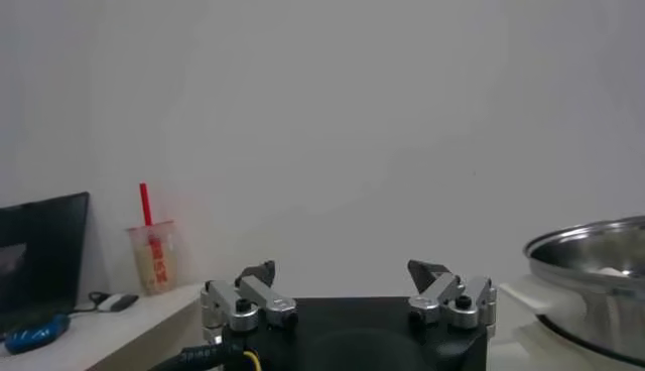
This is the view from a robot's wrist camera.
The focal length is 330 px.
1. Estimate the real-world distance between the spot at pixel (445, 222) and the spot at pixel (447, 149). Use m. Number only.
0.141
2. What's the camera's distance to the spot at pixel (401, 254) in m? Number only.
0.655
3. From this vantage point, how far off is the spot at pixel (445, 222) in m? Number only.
0.643
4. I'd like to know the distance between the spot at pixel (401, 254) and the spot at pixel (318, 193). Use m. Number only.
0.205
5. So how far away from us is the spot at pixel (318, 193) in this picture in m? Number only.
0.678
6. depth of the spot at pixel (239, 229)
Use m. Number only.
0.703
